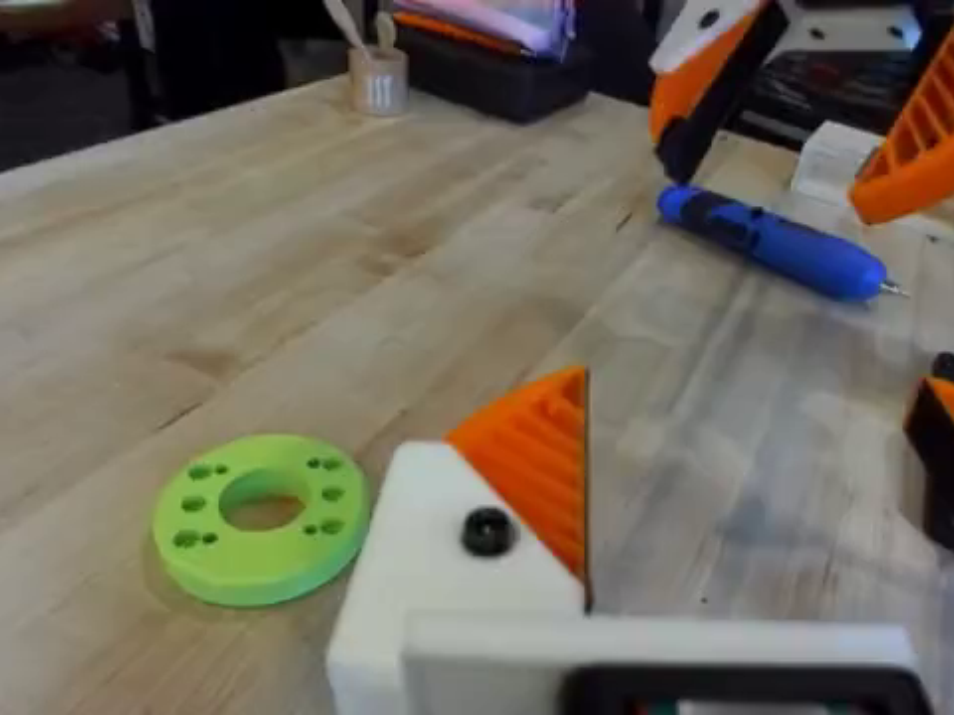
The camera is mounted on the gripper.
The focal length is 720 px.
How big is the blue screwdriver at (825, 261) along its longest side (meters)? 0.23 m.
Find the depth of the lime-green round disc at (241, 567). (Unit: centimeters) 29 cm.
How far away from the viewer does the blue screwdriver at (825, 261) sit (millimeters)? 573 mm.
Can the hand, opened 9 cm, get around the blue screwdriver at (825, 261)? Yes.
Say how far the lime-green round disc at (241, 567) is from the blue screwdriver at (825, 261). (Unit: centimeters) 47 cm.
